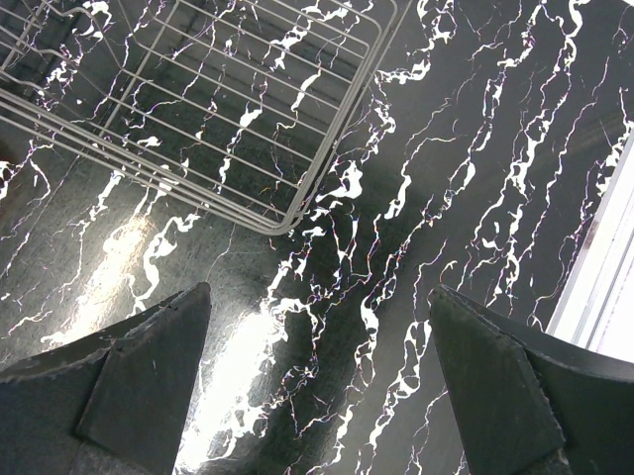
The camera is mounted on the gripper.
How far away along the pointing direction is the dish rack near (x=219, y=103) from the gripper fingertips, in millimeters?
285 mm forward.

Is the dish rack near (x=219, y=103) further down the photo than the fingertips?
No.

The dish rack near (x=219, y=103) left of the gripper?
yes

